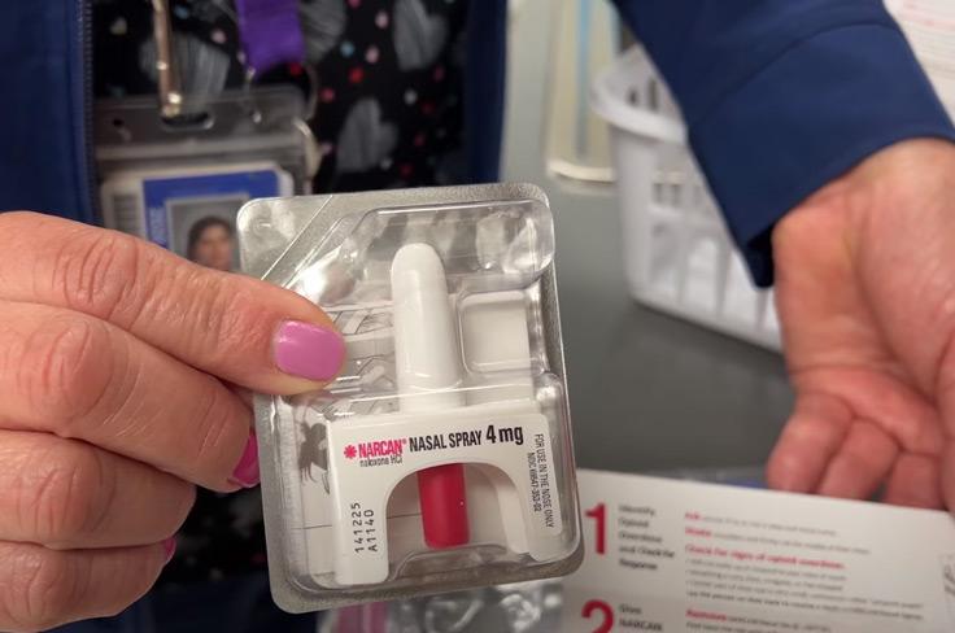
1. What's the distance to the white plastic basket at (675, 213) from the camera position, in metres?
roughly 0.529 metres
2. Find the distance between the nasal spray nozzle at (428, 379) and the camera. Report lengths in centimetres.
roughly 30.5 centimetres
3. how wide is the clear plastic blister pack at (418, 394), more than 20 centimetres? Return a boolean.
false
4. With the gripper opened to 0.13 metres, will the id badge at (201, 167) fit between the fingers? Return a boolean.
true
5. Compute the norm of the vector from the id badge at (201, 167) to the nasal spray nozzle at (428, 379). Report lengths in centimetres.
roughly 15.2 centimetres
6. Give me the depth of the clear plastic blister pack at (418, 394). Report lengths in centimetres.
roughly 30.5 centimetres
